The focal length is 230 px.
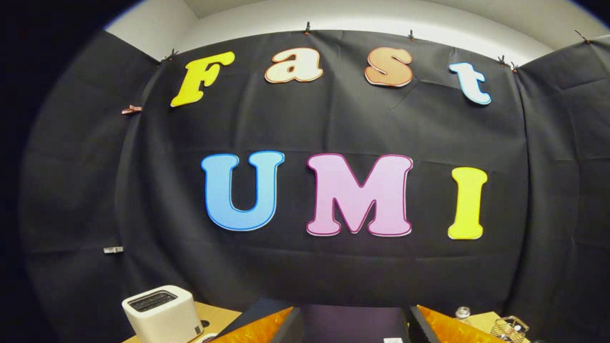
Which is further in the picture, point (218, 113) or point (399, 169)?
point (218, 113)

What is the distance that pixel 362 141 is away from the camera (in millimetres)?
801

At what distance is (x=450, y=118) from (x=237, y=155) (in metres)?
0.83

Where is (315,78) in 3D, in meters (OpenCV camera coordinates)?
(0.020, -0.434, 0.889)

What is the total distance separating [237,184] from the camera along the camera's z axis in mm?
837

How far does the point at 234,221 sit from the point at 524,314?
132.1 centimetres

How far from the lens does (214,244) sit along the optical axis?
0.81 metres

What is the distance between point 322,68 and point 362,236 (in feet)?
2.54

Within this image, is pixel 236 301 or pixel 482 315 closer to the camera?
pixel 482 315

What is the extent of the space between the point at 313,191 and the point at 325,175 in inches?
2.97

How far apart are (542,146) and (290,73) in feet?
3.74

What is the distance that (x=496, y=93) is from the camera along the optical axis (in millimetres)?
768

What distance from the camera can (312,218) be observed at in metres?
0.77

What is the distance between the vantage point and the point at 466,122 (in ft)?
2.51

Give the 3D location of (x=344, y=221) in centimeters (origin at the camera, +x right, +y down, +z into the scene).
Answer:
(12.9, 19.1, 75.2)

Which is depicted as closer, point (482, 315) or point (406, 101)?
point (482, 315)

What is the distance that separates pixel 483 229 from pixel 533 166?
16.87 inches

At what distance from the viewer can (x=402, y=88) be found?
83.6 centimetres

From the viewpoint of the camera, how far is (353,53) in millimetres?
896

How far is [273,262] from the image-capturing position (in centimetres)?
76.1

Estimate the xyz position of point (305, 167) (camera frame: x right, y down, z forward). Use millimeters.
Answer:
(2, -16, 810)
